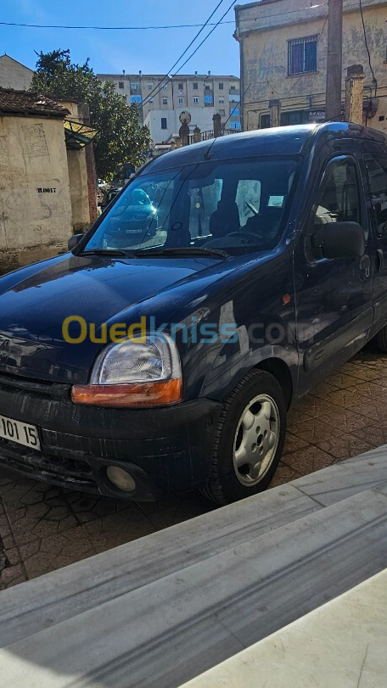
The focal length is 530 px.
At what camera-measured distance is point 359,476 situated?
259 centimetres

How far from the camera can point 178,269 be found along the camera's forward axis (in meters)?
2.70

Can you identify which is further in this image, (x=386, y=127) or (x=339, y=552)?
(x=386, y=127)

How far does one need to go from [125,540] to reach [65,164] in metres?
10.3

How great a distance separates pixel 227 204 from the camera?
10.4 ft

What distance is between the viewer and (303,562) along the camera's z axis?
188cm

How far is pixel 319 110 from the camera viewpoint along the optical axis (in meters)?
24.2

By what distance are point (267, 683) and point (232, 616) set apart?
0.29 metres

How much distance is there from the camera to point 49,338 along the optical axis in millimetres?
2314

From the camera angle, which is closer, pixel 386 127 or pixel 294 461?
pixel 294 461

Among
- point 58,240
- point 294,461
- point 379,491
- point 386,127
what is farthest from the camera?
point 386,127

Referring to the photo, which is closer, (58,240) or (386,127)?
(58,240)

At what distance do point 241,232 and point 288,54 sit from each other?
82.1 feet

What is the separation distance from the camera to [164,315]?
2.22 meters

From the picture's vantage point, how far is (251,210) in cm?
306

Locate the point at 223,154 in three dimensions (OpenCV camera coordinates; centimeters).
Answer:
(19, -122, 342)

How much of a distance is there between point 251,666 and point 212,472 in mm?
991

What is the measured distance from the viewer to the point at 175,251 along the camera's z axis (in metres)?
2.99

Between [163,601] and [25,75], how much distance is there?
4352cm

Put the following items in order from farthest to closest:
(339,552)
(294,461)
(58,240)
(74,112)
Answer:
(74,112) > (58,240) > (294,461) > (339,552)

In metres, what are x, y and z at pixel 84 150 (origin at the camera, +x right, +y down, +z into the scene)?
(-3.28, -5.81, 15.85)

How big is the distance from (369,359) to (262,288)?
2610mm

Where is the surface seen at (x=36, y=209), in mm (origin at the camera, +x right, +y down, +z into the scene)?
(-3209, -2753, 10782)
